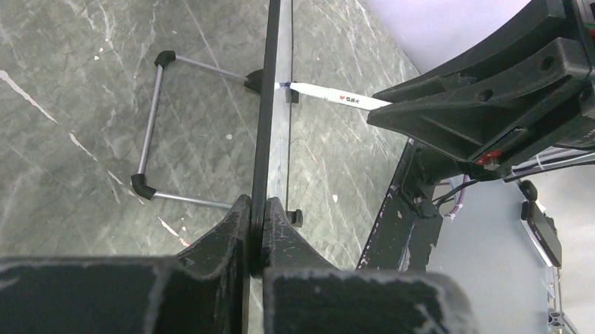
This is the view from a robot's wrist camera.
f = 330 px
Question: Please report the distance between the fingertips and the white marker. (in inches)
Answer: approximately 5.0 inches

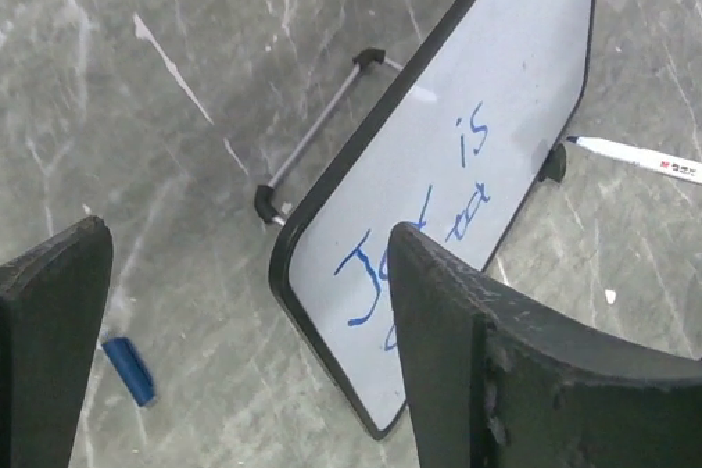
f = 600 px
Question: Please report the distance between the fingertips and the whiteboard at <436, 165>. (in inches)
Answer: approximately 5.7 inches

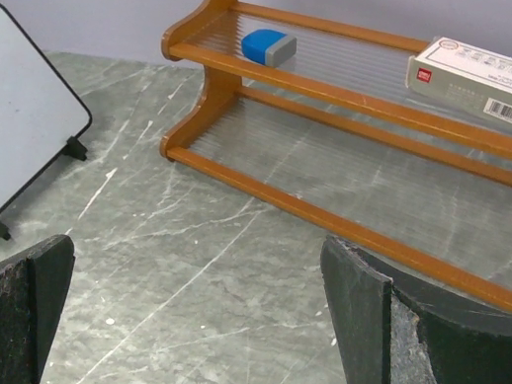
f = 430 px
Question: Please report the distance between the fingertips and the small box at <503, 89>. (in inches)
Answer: approximately 13.3 inches

